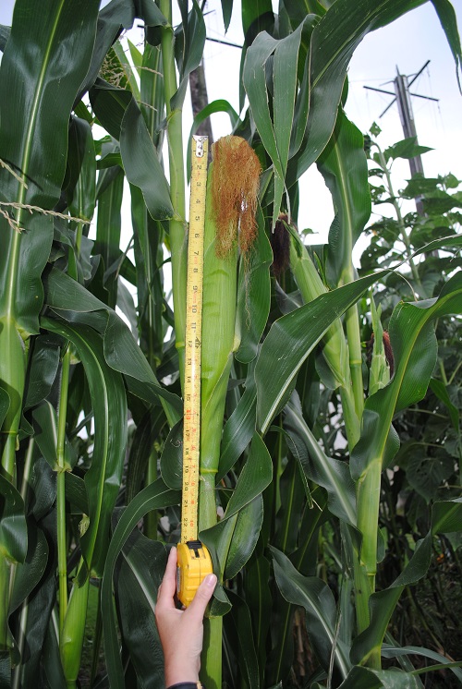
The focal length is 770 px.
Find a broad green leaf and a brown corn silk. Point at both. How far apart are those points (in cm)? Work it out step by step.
Broad green leaf: at (103, 439), depth ~ 125.4 cm
Brown corn silk: at (234, 194), depth ~ 113.0 cm
Offset in the image plane ~ 43.1 cm
Depth offset = 125.4 - 113.0 = 12.4 cm
Straight-line distance = sqrt(offset in the image plane**2 + depth offset**2) = sqrt(43.1**2 + 12.4**2) = 44.8 cm
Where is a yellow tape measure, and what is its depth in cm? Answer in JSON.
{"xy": [192, 388], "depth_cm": 112.3}
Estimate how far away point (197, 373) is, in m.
1.132
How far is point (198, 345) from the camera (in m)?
1.139
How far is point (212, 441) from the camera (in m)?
1.164
